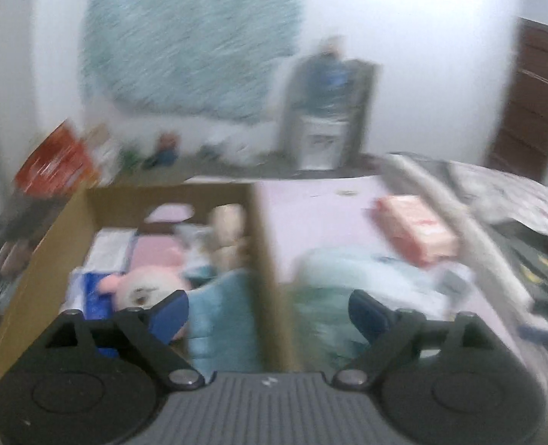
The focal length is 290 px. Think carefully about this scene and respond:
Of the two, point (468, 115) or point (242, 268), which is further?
point (468, 115)

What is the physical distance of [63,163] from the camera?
114.8 centimetres

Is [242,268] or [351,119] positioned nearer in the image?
[242,268]

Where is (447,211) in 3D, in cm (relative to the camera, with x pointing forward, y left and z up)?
(54.8, -38.2, 2.5)

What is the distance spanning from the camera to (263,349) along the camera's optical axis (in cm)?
25.7

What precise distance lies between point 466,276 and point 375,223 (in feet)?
0.794

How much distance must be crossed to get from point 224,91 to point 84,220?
153.3cm

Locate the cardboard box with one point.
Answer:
[266, 273]

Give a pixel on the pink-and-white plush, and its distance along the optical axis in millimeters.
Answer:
(144, 292), 281 millimeters

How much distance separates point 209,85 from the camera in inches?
63.94

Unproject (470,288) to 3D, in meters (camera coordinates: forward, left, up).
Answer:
(0.395, -0.333, -0.109)

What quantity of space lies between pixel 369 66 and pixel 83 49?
6.065ft

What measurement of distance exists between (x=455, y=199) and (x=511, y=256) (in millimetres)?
192

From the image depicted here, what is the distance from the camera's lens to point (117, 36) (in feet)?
4.176

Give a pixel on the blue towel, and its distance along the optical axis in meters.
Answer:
[224, 322], 0.300 meters

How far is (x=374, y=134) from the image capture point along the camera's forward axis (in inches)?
81.36

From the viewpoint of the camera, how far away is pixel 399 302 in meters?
0.282

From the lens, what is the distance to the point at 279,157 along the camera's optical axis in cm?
200.8

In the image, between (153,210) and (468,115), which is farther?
(468,115)

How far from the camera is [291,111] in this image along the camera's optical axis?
186.2 cm
